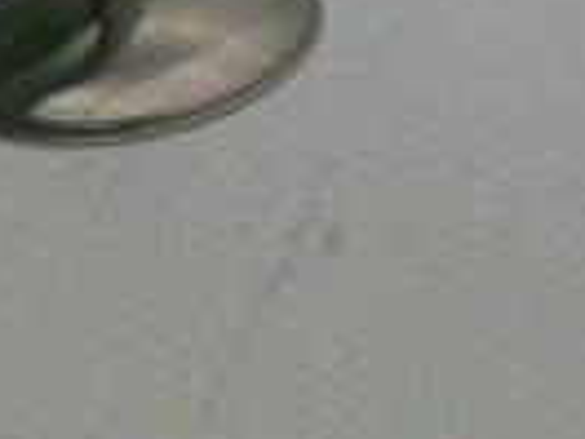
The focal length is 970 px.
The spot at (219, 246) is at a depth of 10.2 inches.
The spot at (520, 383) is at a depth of 8.6 inches.
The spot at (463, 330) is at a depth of 9.1 inches.
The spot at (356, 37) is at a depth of 13.4 inches.
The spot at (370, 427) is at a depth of 8.3 inches.
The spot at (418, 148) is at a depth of 11.4 inches.
